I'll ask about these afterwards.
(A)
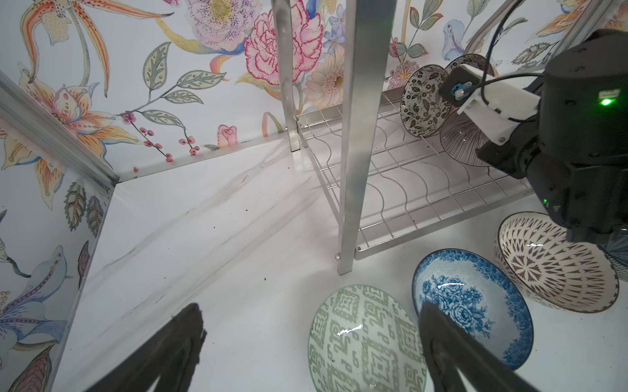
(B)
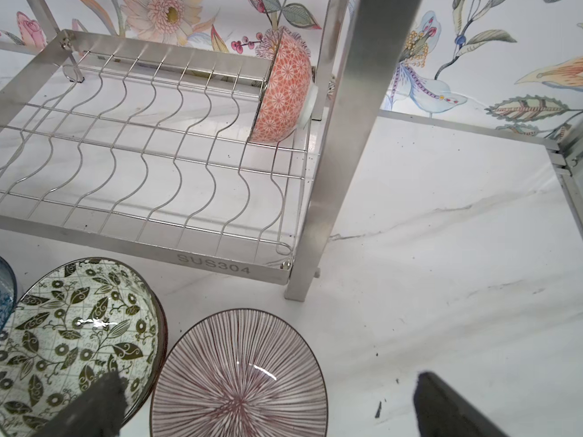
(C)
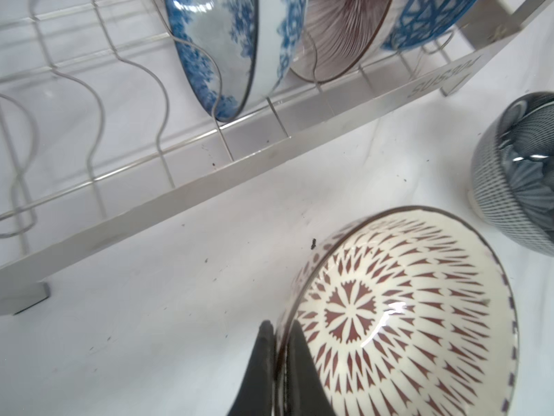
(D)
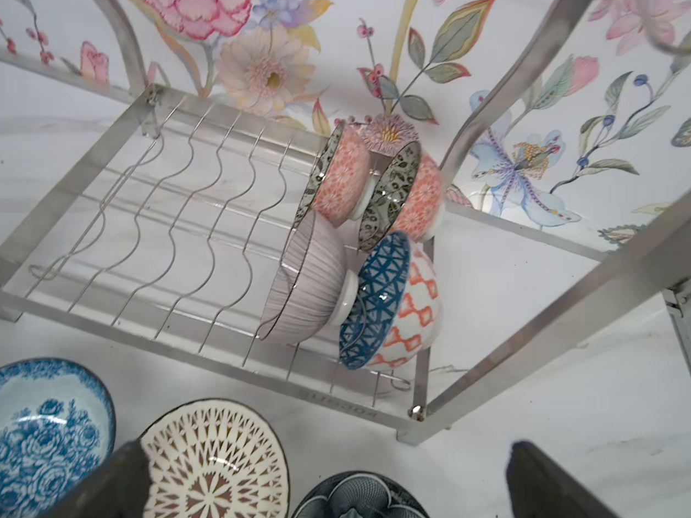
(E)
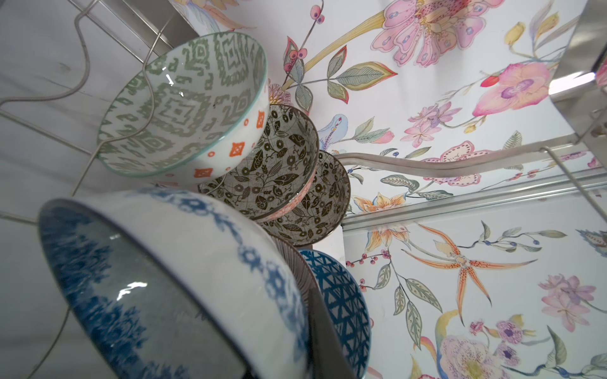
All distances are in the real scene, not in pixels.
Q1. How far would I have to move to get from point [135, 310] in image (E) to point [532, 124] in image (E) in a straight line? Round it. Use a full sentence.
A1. The segment joining point [135, 310] in image (E) and point [532, 124] in image (E) has a length of 59 centimeters.

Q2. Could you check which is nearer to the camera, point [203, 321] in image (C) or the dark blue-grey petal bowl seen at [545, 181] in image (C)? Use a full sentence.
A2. Depth-wise, of point [203, 321] in image (C) and the dark blue-grey petal bowl seen at [545, 181] in image (C), the nearer is point [203, 321] in image (C).

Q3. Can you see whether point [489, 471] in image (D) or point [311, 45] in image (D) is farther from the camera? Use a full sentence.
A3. Of point [489, 471] in image (D) and point [311, 45] in image (D), the more distant from the viewpoint is point [311, 45] in image (D).

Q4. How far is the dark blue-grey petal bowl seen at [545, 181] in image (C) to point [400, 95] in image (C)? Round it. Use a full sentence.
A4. In the real scene, the dark blue-grey petal bowl seen at [545, 181] in image (C) and point [400, 95] in image (C) are separated by 16 centimeters, point to point.

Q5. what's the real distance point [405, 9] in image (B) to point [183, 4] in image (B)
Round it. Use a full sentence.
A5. Going straight from point [405, 9] in image (B) to point [183, 4] in image (B) covers 46 centimeters.

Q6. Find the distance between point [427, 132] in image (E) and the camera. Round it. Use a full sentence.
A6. The picture puts point [427, 132] in image (E) at a depth of 40 centimeters.

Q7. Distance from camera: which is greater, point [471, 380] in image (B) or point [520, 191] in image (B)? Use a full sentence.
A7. When point [471, 380] in image (B) and point [520, 191] in image (B) are compared by camera distance, the farther is point [520, 191] in image (B).

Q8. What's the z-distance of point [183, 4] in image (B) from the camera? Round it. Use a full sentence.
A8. The camera sees point [183, 4] in image (B) at a depth of 43 centimeters.

